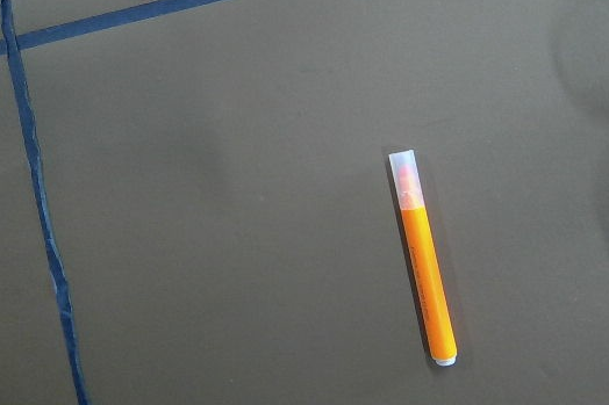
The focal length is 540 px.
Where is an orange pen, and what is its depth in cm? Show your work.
Location: (423, 272)
Edge pixels: (400, 152), (446, 366)
Size in pixels = √((446 - 400)² + (366 - 152)²) = 219 px
True size ≈ 13.3 cm
Depth = focal length × true size / size in pixels = 540 × 13.3 / 219 = 32.8 cm
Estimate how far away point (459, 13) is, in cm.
34.7
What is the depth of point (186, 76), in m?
0.352
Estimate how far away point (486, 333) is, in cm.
33.7
